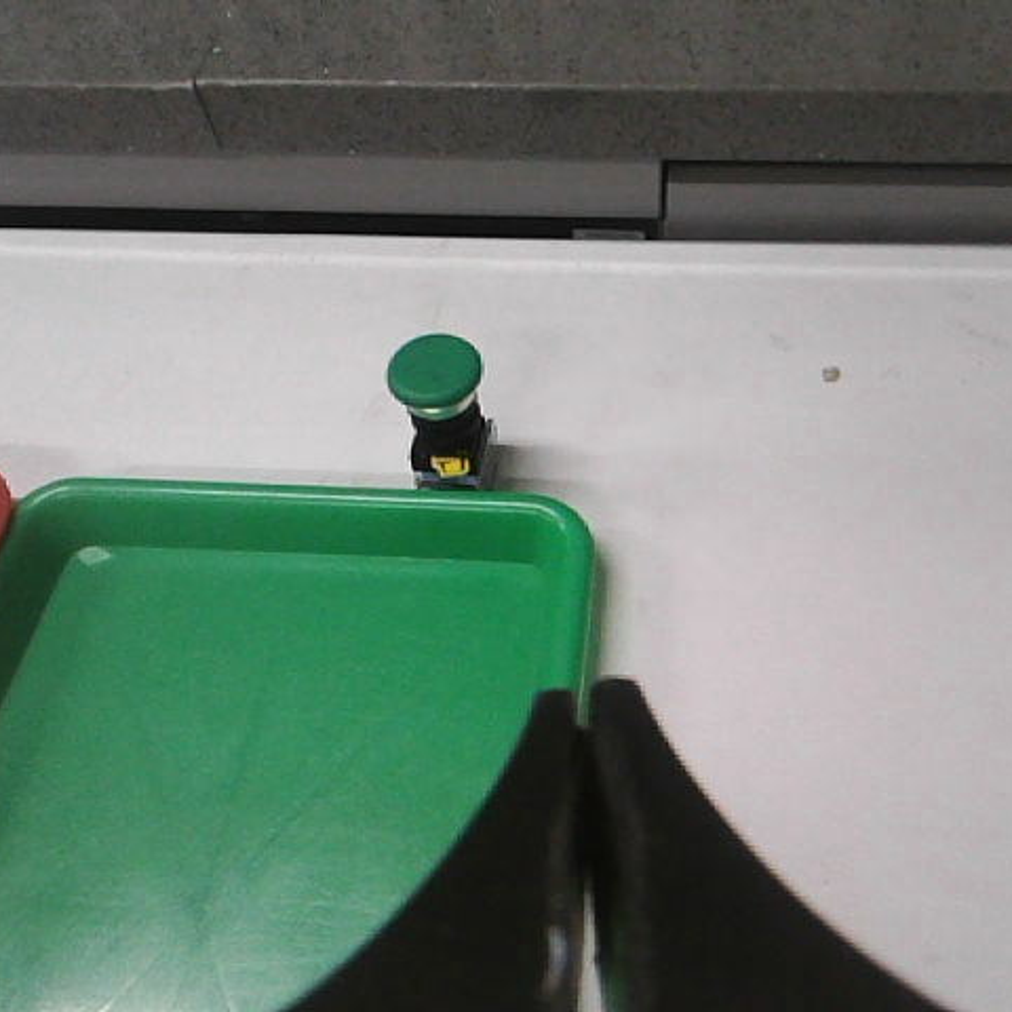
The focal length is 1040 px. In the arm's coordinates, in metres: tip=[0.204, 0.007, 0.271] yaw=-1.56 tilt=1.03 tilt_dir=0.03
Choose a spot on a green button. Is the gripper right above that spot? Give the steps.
Green button: at (437, 367)
Where the gripper would land: below the image
Offset right in the image ≈ -0.066 m
Offset up in the image ≈ 0.242 m
Image right, in the arm's axes = (cos(yaw), sin(yaw)) = (cos(-1.56), sin(-1.56)) = (0.011, -1.000)
Image up, in the arm's axes = (-sin(yaw), cos(yaw)) = (1.000, 0.011)
Move = offset right × image right + offset up × image up = -0.066 × (0.011, -1.000) + 0.242 × (1.000, 0.011) = (0.241, 0.069) m
Target = tip + move = (0.204, 0.007) + (0.241, 0.069) = (0.445, 0.076) m
Length of the move = √(0.241² + 0.069²) = 0.251 m
Lined up (within 0.02 m)? 0.251 ≥ 0.02, so no
